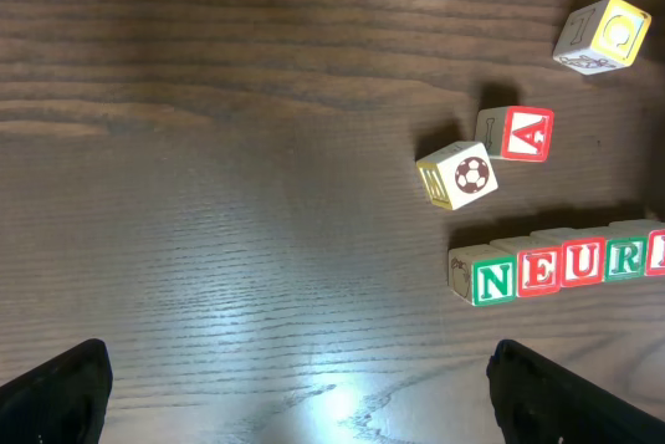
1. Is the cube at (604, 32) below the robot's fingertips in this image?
no
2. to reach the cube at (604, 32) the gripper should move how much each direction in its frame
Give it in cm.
17.6 cm right, 6.8 cm up and 18.1 cm forward
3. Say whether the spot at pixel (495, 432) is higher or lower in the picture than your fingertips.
lower
